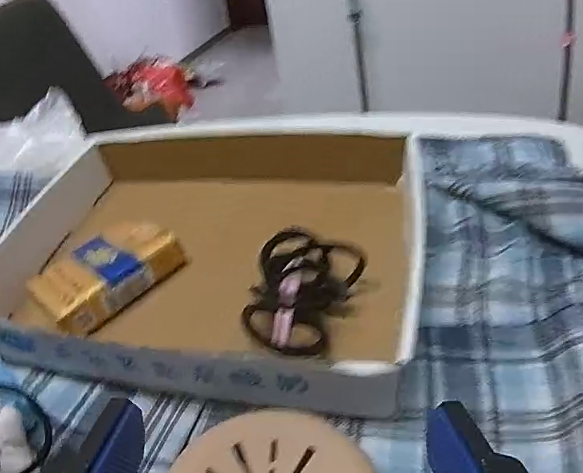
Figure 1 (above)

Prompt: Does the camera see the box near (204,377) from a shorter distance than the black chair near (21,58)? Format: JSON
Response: {"answer": true}

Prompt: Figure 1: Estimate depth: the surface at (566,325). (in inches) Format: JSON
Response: {"answer_in": 8.2}

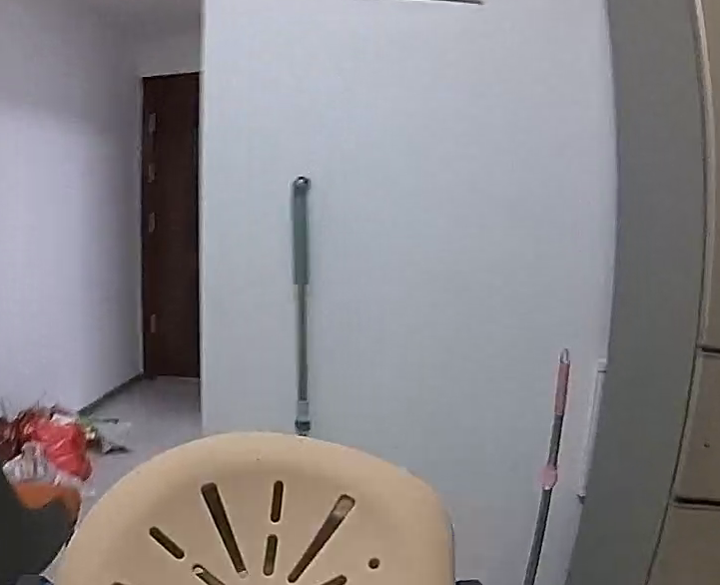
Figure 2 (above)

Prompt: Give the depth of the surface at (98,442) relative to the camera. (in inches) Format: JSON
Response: {"answer_in": 107.8}

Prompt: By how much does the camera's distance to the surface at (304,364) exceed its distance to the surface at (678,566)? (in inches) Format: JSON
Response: {"answer_in": 19.2}

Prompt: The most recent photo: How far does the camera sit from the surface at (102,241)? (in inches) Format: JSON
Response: {"answer_in": 139.7}

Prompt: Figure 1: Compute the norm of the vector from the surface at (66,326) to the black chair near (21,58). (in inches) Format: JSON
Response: {"answer_in": 34.2}

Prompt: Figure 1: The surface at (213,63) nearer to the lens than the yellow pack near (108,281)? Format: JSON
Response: {"answer": false}

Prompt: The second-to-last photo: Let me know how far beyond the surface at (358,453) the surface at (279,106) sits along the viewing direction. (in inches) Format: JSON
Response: {"answer_in": 92.1}

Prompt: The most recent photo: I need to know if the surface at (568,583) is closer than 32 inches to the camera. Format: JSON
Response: {"answer": false}

